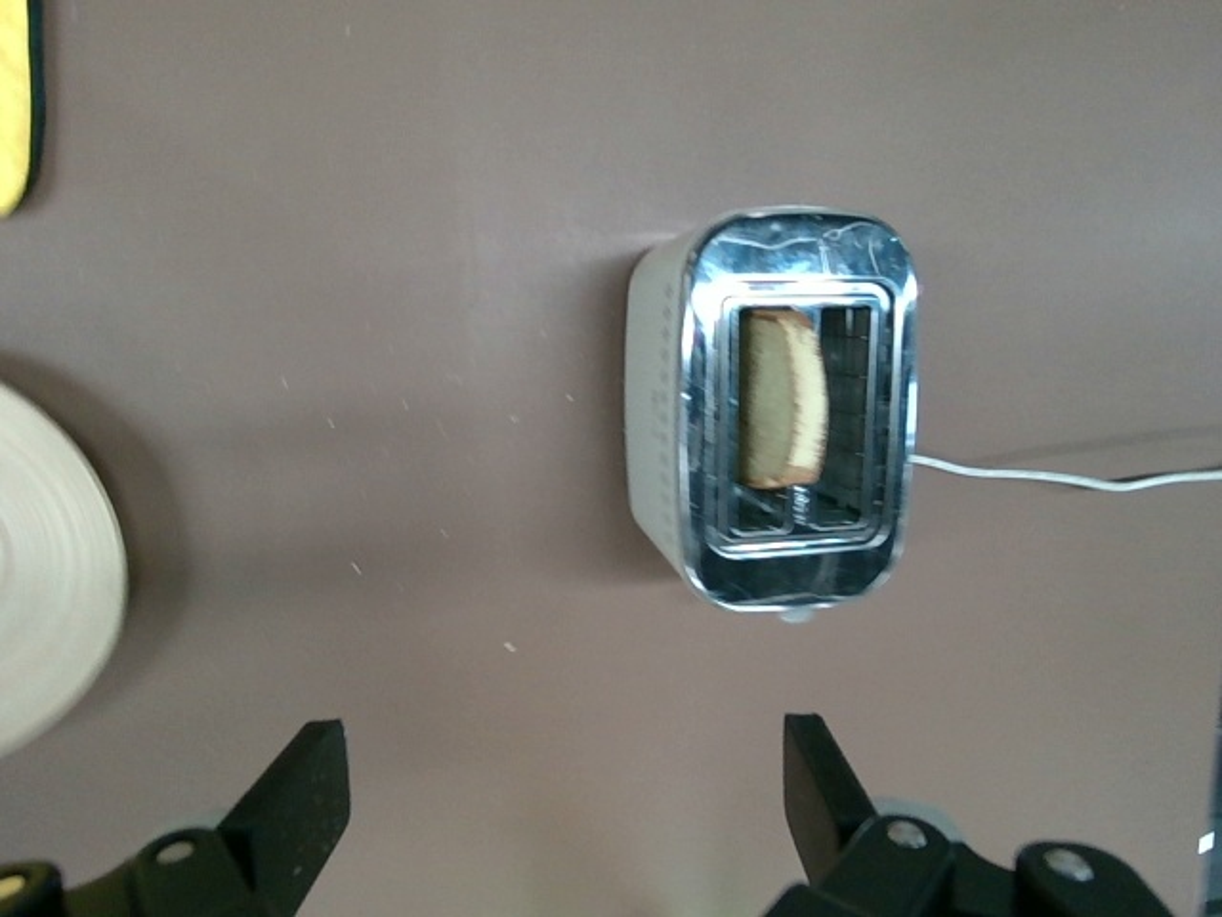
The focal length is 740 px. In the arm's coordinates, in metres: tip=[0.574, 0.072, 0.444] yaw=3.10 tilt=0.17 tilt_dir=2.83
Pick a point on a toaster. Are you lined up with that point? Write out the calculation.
Toaster: pixel (659, 409)
Where the gripper would land: (509, 449)
Gap right in the picture ≈ 0.094 m
Gap up in the picture ≈ 0.041 m
Picture right, in the arm's axes = (cos(yaw), sin(yaw)) = (cos(3.10), sin(3.10)) = (-0.999, 0.042)
Picture up, in the arm's axes = (-sin(yaw), cos(yaw)) = (-0.042, -0.999)
Move = gap right × picture right + gap up × picture up = 0.094 × (-0.999, 0.042) + 0.041 × (-0.042, -0.999) = (-0.096, -0.037) m
Goal = tip + move = (0.574, 0.072) + (-0.096, -0.037) = (0.478, 0.035) m
Length of the move = √((-0.096)² + (-0.037)²) = 0.103 m
Lined up (within 0.02 m)? 0.103 ≥ 0.02, so no
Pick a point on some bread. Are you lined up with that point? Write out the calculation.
Bread: pixel (783, 400)
Where the gripper would land: (509, 449)
Gap right in the picture ≈ 0.150 m
Gap up in the picture ≈ 0.051 m
Picture right, in the arm's axes = (cos(yaw), sin(yaw)) = (cos(3.10), sin(3.10)) = (-0.999, 0.042)
Picture up, in the arm's axes = (-sin(yaw), cos(yaw)) = (-0.042, -0.999)
Move = gap right × picture right + gap up × picture up = 0.150 × (-0.999, 0.042) + 0.051 × (-0.042, -0.999) = (-0.152, -0.045) m
Goal = tip + move = (0.574, 0.072) + (-0.152, -0.045) = (0.422, 0.027) m
Length of the move = √((-0.152)² + (-0.045)²) = 0.159 m
Lined up (within 0.02 m)? 0.159 ≥ 0.02, so no
